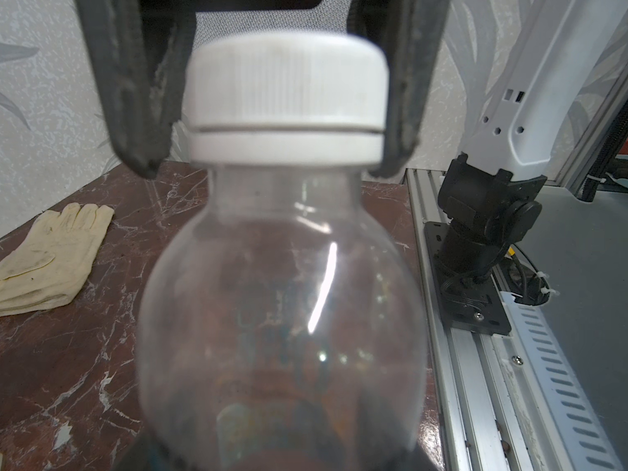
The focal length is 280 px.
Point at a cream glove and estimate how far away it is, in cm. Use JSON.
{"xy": [36, 279], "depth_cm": 40.8}
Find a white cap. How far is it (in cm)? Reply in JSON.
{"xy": [287, 93], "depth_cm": 4.7}
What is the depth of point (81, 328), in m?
0.351
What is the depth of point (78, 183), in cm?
66.9
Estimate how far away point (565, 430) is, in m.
0.253
